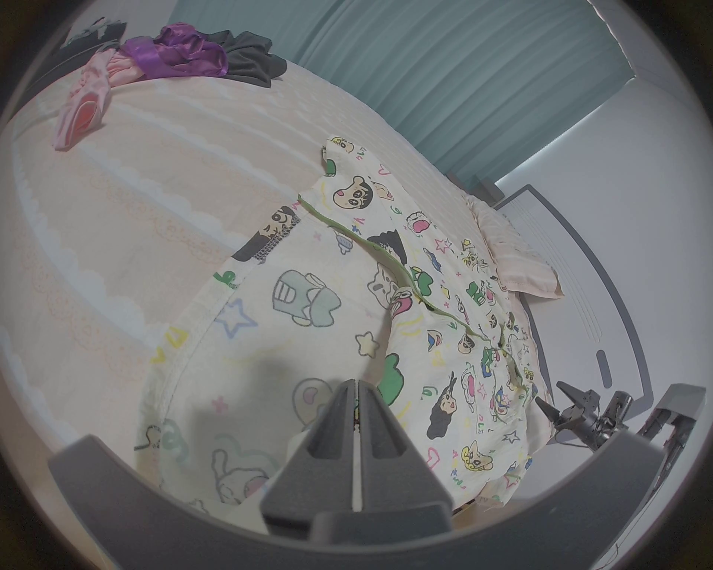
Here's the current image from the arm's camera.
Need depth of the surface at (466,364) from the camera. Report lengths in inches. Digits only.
7.6
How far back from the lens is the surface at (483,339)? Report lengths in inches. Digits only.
10.1
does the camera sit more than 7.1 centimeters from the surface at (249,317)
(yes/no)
Yes.
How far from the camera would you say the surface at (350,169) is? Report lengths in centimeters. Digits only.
20.5
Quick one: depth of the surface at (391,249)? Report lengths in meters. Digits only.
0.186
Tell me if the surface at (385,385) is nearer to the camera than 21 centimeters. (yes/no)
Yes.
